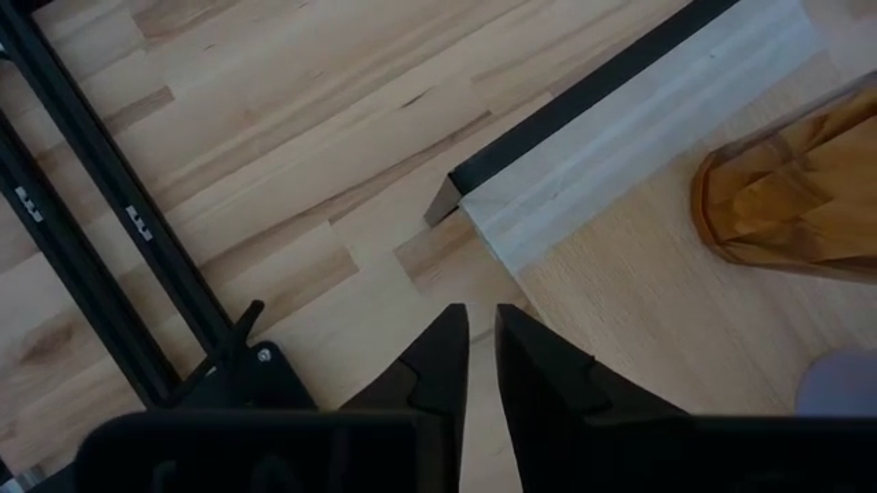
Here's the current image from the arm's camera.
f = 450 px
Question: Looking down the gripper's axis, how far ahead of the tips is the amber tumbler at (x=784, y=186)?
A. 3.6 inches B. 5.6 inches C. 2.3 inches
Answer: C

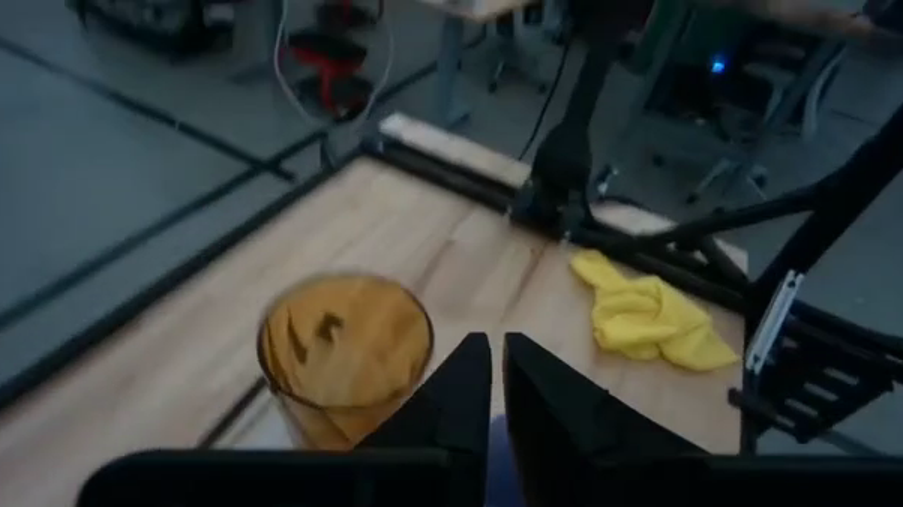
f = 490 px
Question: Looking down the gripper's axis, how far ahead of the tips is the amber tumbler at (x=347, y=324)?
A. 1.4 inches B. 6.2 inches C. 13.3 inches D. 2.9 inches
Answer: B

